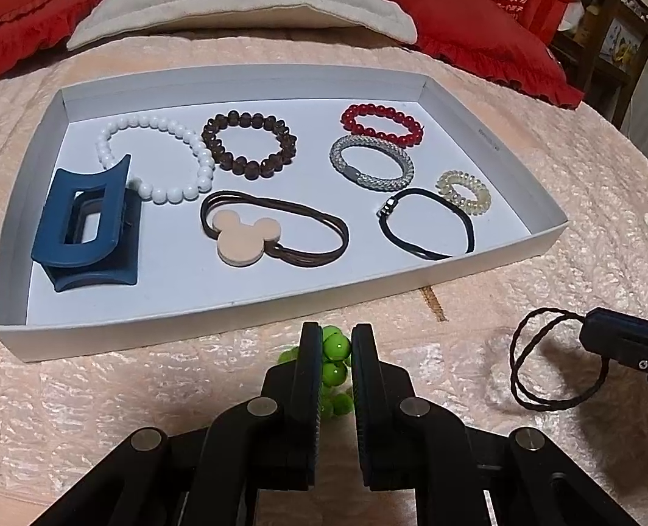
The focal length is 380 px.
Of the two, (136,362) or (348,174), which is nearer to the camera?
(136,362)

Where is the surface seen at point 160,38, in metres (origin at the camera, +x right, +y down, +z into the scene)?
(-0.190, -0.255, 0.344)

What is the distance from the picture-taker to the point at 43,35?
0.879 ft

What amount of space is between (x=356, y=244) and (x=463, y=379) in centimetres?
9.4

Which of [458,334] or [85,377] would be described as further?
[458,334]

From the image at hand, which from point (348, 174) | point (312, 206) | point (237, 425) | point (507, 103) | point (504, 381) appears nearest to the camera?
point (237, 425)

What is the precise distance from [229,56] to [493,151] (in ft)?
0.90

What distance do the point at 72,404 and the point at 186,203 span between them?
128 mm

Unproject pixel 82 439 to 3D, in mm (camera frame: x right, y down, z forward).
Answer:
(-99, 73, 118)

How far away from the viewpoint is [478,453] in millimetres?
69

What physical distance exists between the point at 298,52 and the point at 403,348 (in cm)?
34.9

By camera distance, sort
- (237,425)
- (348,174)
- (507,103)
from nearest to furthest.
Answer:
(237,425), (348,174), (507,103)

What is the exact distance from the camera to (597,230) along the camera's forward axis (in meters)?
0.28

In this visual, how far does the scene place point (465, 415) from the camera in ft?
0.52

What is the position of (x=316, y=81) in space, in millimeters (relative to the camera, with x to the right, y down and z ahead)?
(-7, -154, 293)

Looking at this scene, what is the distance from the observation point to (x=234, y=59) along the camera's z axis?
0.34 m

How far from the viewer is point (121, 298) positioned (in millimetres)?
161

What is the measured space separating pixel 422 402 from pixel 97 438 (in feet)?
0.42

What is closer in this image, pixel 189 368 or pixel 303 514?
pixel 303 514

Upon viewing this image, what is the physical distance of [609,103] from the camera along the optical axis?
3.409ft

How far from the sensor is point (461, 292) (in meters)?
0.20

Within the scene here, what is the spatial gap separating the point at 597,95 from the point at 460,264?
1410 millimetres

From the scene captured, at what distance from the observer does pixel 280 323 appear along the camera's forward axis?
172 millimetres
